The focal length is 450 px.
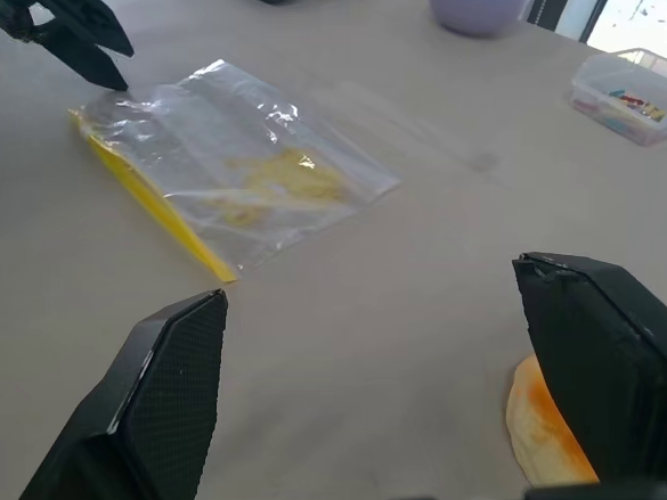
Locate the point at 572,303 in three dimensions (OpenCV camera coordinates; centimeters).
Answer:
(4.0, 0.9, 7.6)

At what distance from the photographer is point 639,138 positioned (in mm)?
413

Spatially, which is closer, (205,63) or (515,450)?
(515,450)

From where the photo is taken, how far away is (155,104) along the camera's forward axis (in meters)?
0.345

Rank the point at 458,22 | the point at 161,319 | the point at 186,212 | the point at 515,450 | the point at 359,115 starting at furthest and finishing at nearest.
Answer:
the point at 458,22
the point at 359,115
the point at 186,212
the point at 515,450
the point at 161,319

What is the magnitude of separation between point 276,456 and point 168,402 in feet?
0.375

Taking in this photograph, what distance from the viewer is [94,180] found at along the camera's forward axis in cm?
28.5

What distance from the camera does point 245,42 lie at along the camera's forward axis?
45.2 centimetres

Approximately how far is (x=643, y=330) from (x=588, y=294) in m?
0.011

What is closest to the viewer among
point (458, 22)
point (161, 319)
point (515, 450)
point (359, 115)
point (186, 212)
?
point (161, 319)

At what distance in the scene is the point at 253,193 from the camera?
0.935 feet

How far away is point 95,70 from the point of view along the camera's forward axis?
0.344m

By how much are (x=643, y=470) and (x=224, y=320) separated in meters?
0.079

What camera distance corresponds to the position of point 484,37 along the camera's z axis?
56.4 cm

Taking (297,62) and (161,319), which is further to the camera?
(297,62)

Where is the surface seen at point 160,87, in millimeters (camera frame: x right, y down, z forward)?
(-142, -134, 364)

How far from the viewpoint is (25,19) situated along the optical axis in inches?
12.13

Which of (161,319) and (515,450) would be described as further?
(515,450)

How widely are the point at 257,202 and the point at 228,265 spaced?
0.051 meters

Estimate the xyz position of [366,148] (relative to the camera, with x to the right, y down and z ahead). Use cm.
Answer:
(2.5, -7.6, 33.9)

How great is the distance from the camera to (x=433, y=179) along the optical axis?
32.4 centimetres

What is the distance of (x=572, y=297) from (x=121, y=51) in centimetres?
36.6

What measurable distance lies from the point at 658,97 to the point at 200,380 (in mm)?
513
